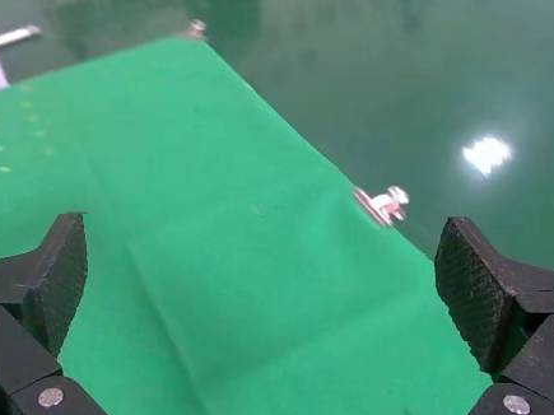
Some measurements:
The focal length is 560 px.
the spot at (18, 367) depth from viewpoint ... 0.09 m
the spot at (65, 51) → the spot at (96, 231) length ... 2.19 m
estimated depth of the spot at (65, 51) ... 2.68 m
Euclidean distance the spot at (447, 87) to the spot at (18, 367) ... 2.19 m
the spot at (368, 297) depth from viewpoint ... 0.68 m
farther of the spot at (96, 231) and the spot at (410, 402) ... the spot at (96, 231)
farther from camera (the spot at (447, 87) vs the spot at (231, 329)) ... the spot at (447, 87)
